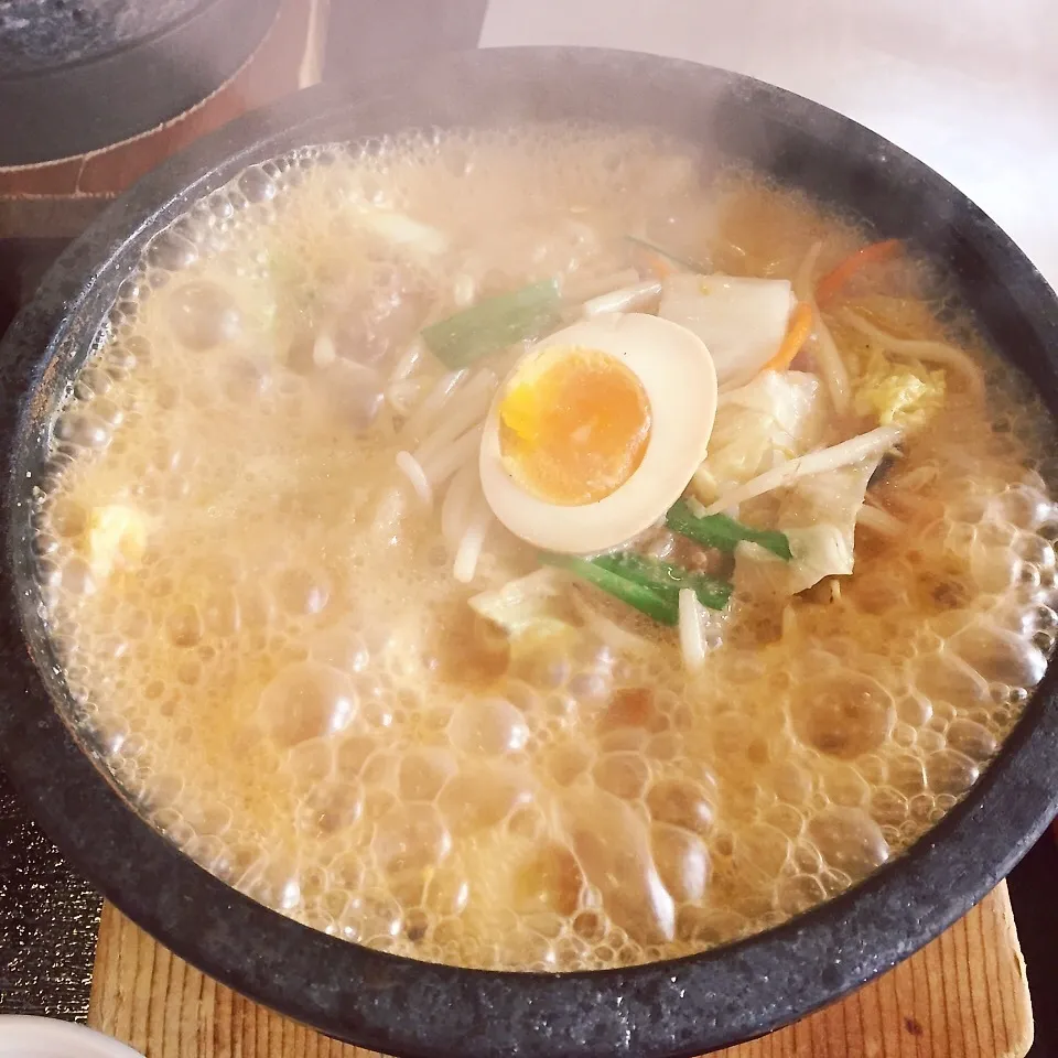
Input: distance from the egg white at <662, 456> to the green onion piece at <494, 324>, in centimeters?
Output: 5 cm.
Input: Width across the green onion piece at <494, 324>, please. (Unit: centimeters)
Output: 1 cm.
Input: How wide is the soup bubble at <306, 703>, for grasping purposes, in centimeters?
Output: 2 cm.
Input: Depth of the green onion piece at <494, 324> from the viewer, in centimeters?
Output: 32 cm.
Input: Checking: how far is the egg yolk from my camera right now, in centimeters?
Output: 30 cm.
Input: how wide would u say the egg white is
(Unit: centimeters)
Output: 4 cm.
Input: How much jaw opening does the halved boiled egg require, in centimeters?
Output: 4 cm.
